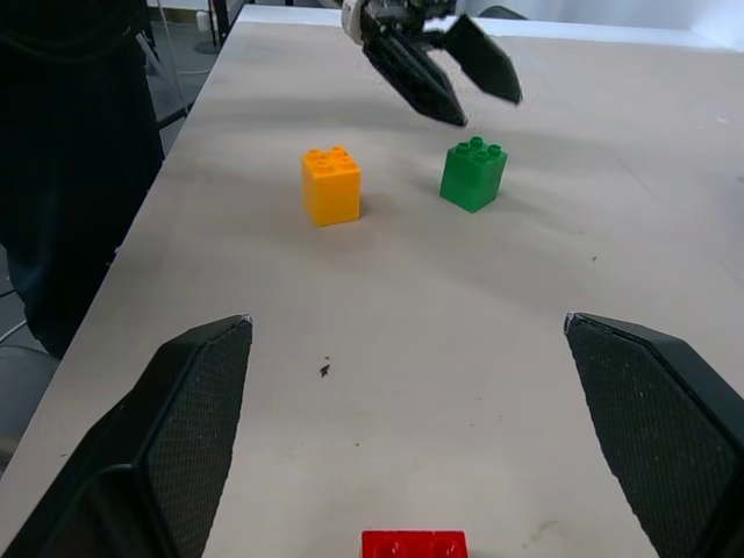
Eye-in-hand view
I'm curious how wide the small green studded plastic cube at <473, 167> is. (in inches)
1.6
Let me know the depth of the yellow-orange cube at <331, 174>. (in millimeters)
285
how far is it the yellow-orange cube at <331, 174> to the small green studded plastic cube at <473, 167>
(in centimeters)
10.1
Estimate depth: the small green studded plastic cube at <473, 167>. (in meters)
0.315
